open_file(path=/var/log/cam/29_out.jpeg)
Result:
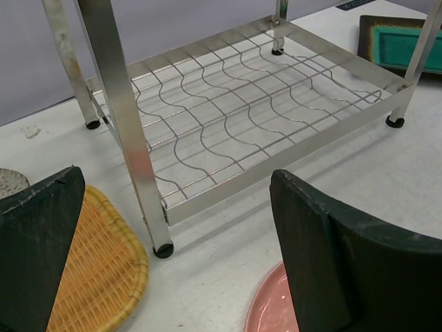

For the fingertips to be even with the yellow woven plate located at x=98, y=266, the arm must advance 0.039 m.
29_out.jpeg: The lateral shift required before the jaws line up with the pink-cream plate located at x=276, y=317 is 0.089 m right.
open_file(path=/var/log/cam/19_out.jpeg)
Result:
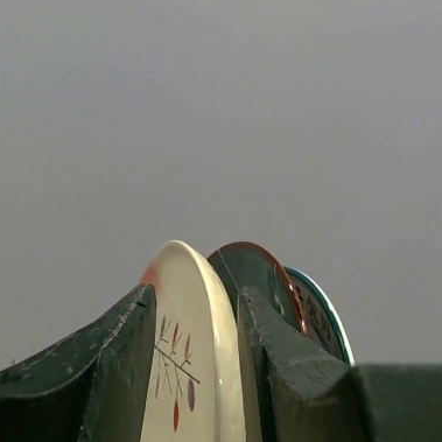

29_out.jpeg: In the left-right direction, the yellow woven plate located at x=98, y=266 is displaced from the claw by 0.088 m left.
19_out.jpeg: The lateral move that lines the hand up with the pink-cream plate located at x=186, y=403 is 0.006 m left.
